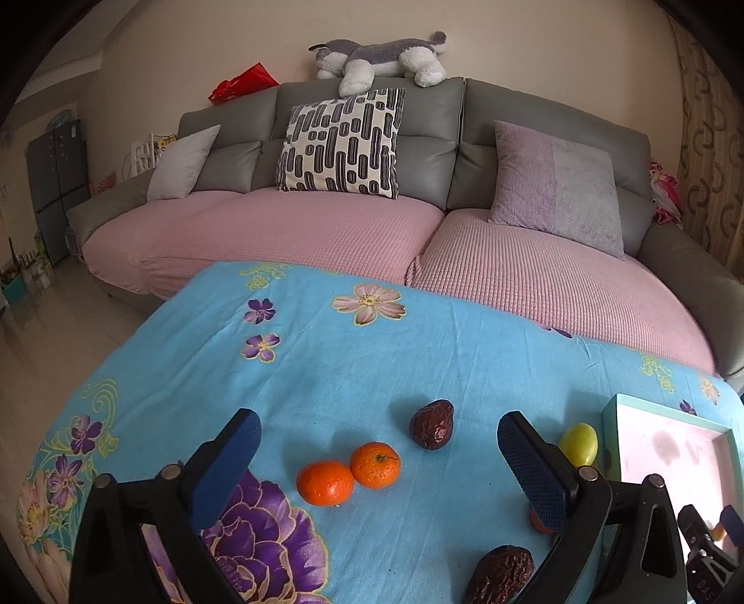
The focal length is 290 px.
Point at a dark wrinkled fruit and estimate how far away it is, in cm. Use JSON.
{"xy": [432, 424], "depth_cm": 20.2}
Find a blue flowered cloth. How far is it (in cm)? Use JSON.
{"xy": [334, 359], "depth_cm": 27.8}
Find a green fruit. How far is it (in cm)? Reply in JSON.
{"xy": [577, 443], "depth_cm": 17.9}
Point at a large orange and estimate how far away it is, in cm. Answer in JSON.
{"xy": [375, 462], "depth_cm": 18.0}
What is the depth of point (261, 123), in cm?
93.7
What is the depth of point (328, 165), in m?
0.707
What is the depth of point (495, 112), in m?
0.700
